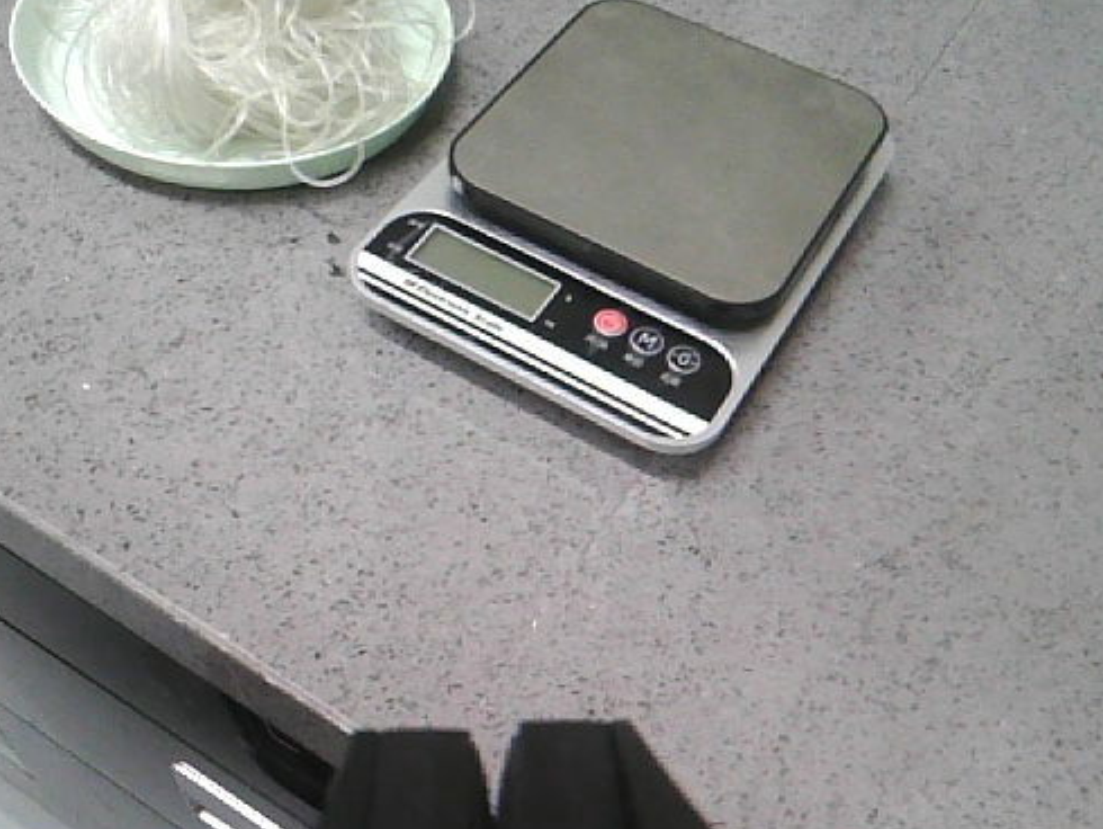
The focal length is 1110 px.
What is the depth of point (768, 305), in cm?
39.0
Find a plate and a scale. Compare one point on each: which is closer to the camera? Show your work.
Plate: at (48, 66), depth ≈ 46.2 cm
Scale: at (622, 235), depth ≈ 39.8 cm
Compare the depths: 39.8 < 46.2
Closer: scale
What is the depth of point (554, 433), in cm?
39.2
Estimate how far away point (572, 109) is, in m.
0.434
